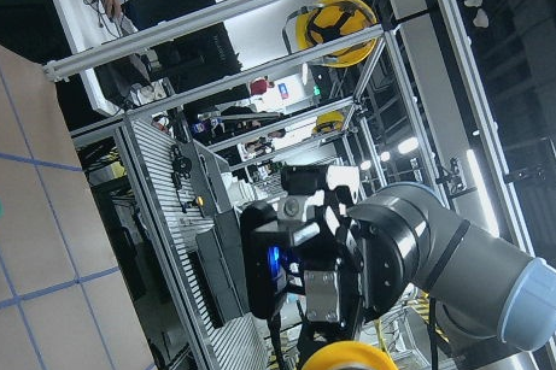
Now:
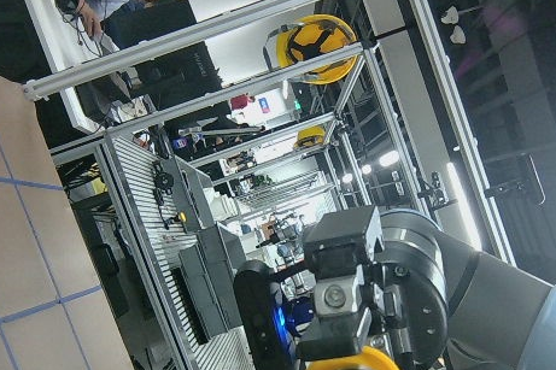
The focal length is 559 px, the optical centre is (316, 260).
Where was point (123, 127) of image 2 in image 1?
[142, 110]
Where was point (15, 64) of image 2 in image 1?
[35, 45]
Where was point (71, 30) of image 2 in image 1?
[92, 12]
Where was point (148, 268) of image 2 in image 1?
[166, 252]
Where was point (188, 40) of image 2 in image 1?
[207, 21]
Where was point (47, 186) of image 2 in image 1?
[67, 167]
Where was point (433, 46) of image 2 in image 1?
[454, 27]
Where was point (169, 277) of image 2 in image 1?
[186, 261]
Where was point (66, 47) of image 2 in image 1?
[87, 29]
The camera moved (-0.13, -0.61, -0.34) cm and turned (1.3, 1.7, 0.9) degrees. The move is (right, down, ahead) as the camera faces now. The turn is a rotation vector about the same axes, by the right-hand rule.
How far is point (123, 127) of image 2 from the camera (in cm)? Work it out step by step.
Same point in image 1: (142, 110)
Lens distortion: small
With the camera's turn undone = (142, 110) rotated by (-1.3, -1.7, -0.9) degrees = (122, 125)
Disparity in y = 125 - 127 = -2 px, too small to triangulate
Depth: about 186.4 cm
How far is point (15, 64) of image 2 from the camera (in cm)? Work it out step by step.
Same point in image 1: (35, 45)
Lens distortion: small
With the camera's turn undone = (35, 45) rotated by (-1.3, -1.7, -0.9) degrees = (13, 61)
Disparity in y = 61 - 64 = -3 px, too small to triangulate
Depth: about 185.0 cm
